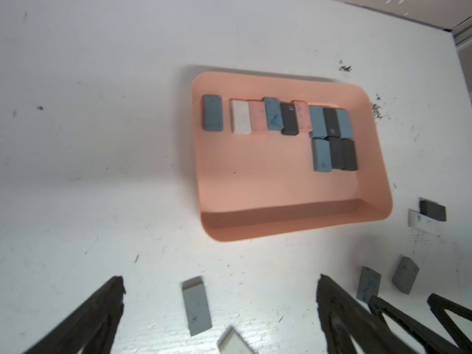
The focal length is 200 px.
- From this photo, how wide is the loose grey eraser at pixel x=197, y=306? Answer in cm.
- about 2.5 cm
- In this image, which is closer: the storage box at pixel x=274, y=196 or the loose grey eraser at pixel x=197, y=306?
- the loose grey eraser
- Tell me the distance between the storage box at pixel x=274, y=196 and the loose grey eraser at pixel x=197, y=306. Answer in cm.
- about 15.7 cm
